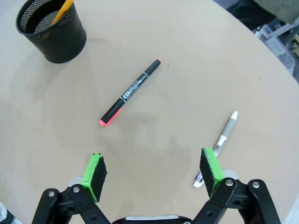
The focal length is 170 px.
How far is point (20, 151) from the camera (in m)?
0.217
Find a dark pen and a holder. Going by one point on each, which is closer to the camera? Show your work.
Dark pen: pixel (130, 92), depth ≈ 24.0 cm
Holder: pixel (51, 30), depth ≈ 15.5 cm
Comparison: 15.5 < 24.0
Closer: holder
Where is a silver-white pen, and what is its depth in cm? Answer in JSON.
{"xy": [219, 145], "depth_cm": 25.4}
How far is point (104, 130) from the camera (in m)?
0.240
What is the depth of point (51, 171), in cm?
22.3
